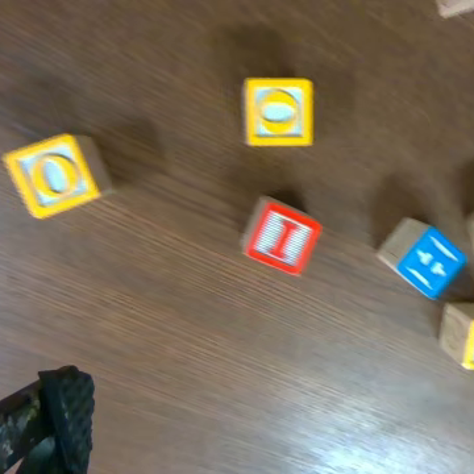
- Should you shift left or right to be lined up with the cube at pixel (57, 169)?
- Left.
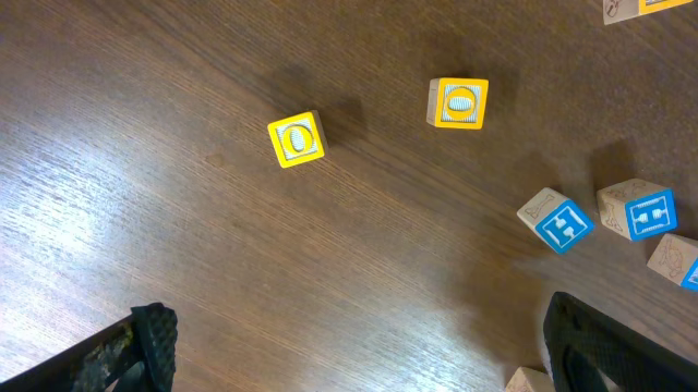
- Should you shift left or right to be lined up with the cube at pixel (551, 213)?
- Right.
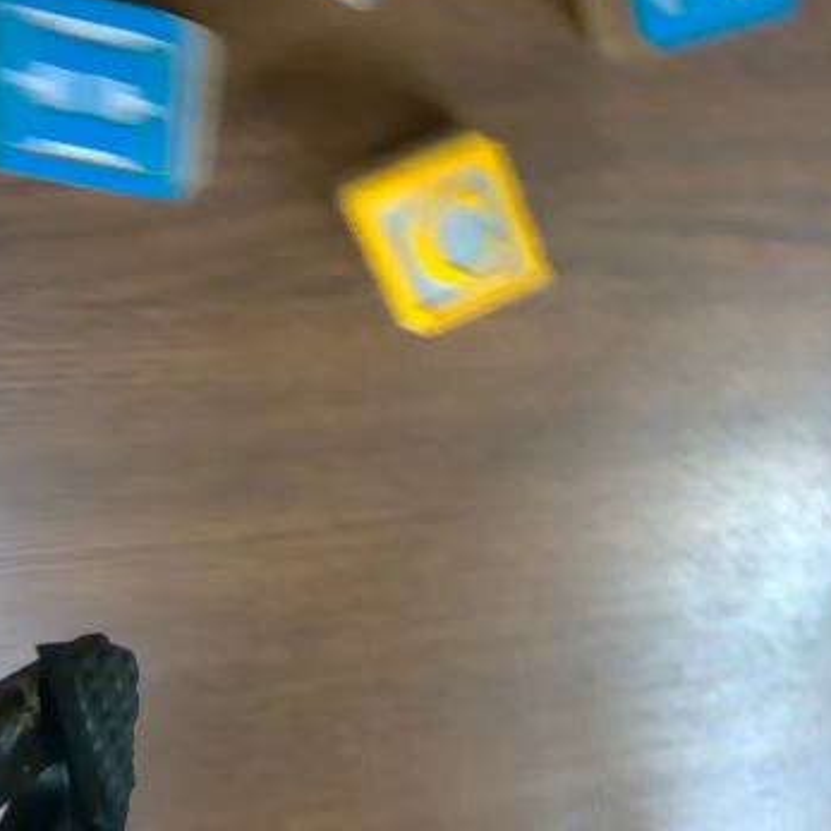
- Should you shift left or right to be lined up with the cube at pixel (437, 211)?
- Left.
